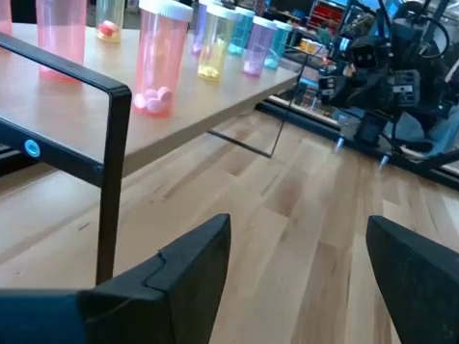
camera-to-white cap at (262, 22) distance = 336 millimetres
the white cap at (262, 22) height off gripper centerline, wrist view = up 97 millimetres
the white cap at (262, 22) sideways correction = left 26 millimetres
